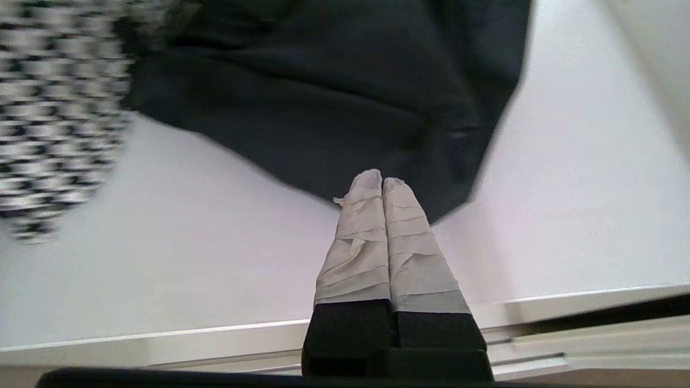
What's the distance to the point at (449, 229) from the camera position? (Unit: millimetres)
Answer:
~343 mm
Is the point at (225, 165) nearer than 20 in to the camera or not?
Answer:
Yes
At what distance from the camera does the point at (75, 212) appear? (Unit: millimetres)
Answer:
~284 mm
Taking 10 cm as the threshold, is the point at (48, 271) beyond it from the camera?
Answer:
Yes
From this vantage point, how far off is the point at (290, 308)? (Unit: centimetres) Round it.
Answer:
~28 cm
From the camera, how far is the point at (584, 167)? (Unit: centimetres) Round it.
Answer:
~42 cm
